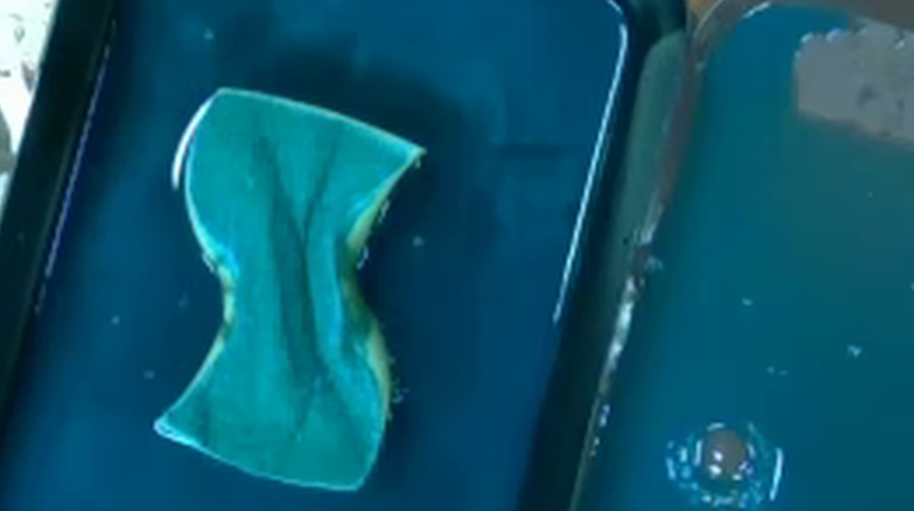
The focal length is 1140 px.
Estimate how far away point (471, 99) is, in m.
0.378
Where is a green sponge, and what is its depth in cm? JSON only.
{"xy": [285, 169], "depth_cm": 34.2}
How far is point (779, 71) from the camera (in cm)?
38.3
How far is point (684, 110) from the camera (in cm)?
38.0
